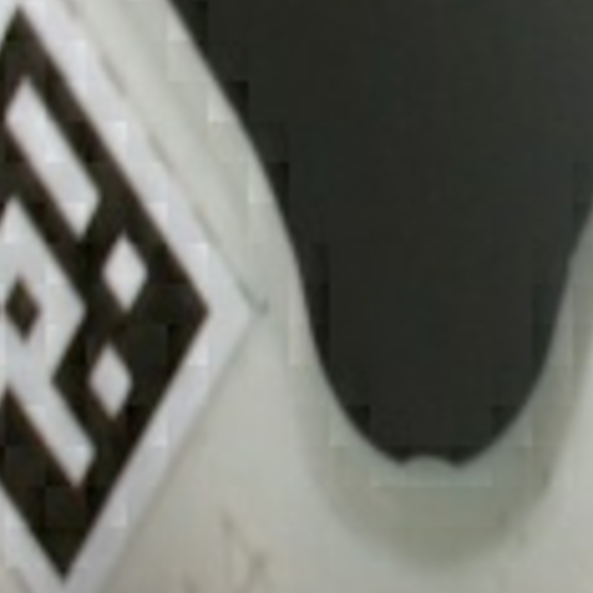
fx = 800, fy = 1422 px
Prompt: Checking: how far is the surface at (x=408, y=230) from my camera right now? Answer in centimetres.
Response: 16.5 centimetres.

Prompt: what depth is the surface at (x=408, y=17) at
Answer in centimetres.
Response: 16.0 centimetres, roughly.

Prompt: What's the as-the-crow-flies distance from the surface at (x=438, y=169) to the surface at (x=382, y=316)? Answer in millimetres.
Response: Just about 21 millimetres.

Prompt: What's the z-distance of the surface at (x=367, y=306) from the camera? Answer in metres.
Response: It's about 0.169 metres away.

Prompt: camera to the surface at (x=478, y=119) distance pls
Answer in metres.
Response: The camera is 0.161 metres from the surface at (x=478, y=119).

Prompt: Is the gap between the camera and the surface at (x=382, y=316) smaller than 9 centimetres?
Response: No.

